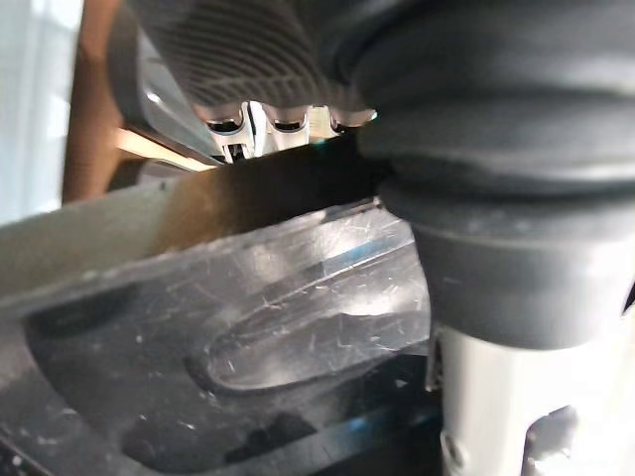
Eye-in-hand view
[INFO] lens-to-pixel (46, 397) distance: 0.126 m
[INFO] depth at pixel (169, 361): 0.145 m
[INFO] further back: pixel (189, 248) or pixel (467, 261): pixel (189, 248)
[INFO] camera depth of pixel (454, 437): 0.070 m
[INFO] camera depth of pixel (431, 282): 0.062 m
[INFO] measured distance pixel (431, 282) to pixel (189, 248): 0.064 m
